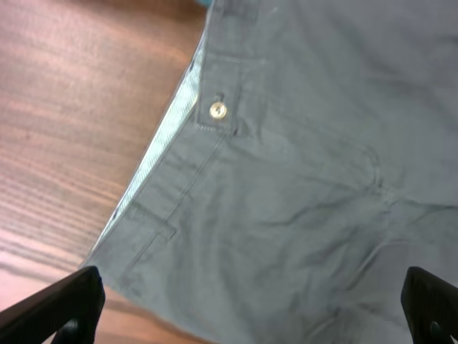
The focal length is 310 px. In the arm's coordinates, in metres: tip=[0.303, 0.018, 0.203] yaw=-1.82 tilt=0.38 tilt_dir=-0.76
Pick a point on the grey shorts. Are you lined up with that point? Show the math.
Grey shorts: pixel (372, 167)
Where the gripper would land: (213, 178)
Error right in the image ≈ 0.170 m
Error up in the image ≈ 0.010 m
Image right, in the arm's axes = (cos(yaw), sin(yaw)) = (cos(-1.82), sin(-1.82)) = (-0.247, -0.969)
Image up, in the arm's axes = (-sin(yaw), cos(yaw)) = (0.969, -0.247)
Move = error right × image right + error up × image up = 0.170 × (-0.247, -0.969) + 0.010 × (0.969, -0.247) = (-0.032, -0.167) m
Goal = tip + move = (0.303, 0.018) + (-0.032, -0.167) = (0.271, -0.149) m
Distance to move = √((-0.032)² + (-0.167)²) = 0.170 m
Lined up (within 0.02 m)? 0.170 ≥ 0.02, so no
